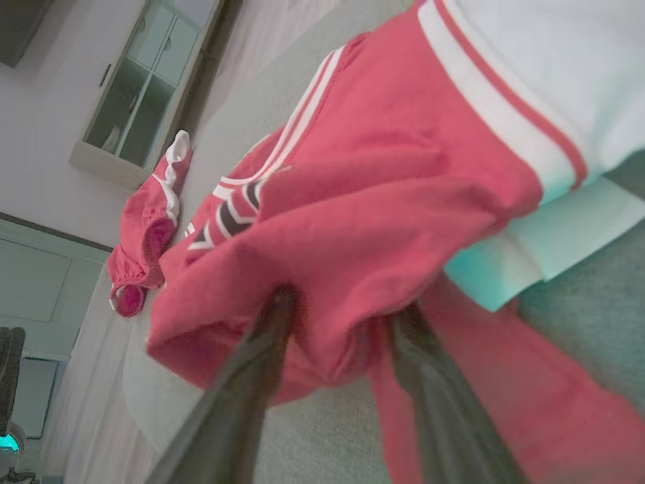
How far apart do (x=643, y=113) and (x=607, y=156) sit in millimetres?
16

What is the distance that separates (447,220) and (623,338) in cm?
5.9

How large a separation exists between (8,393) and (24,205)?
6.969 ft

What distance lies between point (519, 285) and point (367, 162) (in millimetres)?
68

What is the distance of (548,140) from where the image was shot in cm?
10.5

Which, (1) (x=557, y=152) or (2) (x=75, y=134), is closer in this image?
(1) (x=557, y=152)

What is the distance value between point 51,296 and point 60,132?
4.995 feet

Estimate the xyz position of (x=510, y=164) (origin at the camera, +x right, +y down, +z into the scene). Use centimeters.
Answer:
(6.2, -2.6, 10.8)

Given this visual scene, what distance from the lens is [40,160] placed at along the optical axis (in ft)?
6.043

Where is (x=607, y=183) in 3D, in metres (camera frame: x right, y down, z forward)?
(0.090, -0.019, 0.101)

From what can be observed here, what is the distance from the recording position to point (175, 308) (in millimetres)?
110

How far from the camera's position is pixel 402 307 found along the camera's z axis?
92mm

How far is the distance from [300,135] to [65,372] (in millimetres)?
3675

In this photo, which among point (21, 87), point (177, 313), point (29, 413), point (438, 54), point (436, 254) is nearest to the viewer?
point (436, 254)

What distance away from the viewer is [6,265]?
8.267 feet

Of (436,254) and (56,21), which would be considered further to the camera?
(56,21)

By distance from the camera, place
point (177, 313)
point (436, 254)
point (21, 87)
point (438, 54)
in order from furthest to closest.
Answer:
point (21, 87), point (438, 54), point (177, 313), point (436, 254)

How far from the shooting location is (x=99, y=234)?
2026 mm

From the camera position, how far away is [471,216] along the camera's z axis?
0.096 m

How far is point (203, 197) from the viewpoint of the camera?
395 millimetres

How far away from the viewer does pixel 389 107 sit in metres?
0.156

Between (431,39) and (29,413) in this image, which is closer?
(431,39)

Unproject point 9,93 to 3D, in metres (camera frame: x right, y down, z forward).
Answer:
(-1.620, -0.769, 1.762)
